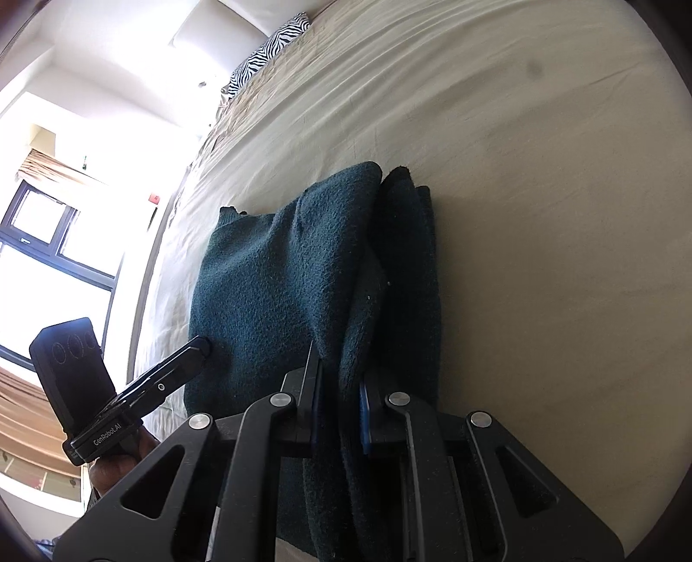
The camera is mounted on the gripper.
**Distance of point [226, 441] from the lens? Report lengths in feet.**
~0.2 feet

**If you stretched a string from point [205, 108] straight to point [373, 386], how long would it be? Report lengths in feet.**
~8.2 feet

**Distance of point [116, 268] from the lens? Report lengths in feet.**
~6.5 feet

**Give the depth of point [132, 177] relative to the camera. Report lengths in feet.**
~6.2 feet

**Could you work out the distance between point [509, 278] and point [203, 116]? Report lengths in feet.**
~8.4 feet

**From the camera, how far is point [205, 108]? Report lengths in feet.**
~5.7 feet

